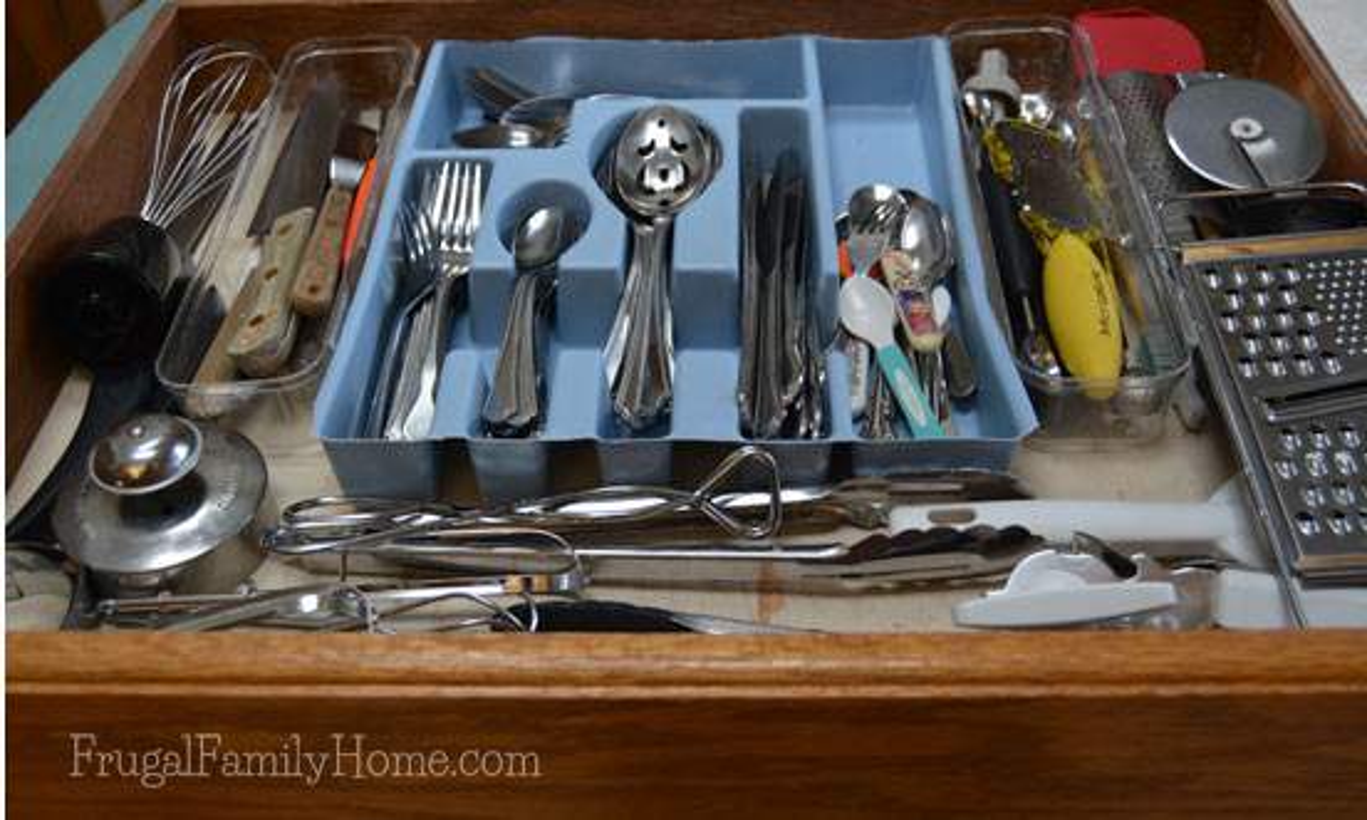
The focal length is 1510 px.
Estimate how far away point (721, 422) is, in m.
0.633
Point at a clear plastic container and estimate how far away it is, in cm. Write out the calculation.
Pixel: (1115, 221)
Edges: (1036, 18), (1135, 439)
Size in the image = √((1135 - 1036)² + (439 - 18)²) = 432 px
Actual size ≈ 19.6 cm
Distance from the camera = focal length × actual size / size in the image = 1510 × 19.6 / 432 = 68.5 cm
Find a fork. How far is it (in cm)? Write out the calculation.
Pixel: (446, 268)
Edges: (419, 437), (461, 162)
Size in the image = √((461 - 419)² + (437 - 162)²) = 278 px
Actual size ≈ 13.0 cm
Distance from the camera = focal length × actual size / size in the image = 1510 × 13.0 / 278 = 70.6 cm
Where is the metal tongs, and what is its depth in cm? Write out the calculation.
Pixel: (684, 536)
Edges: (268, 536), (1033, 543)
Size in the image = √((1033 - 268)² + (543 - 536)²) = 765 px
Actual size ≈ 30.8 cm
Distance from the camera = focal length × actual size / size in the image = 1510 × 30.8 / 765 = 60.8 cm
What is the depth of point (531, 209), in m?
0.705
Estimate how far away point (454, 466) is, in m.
0.645
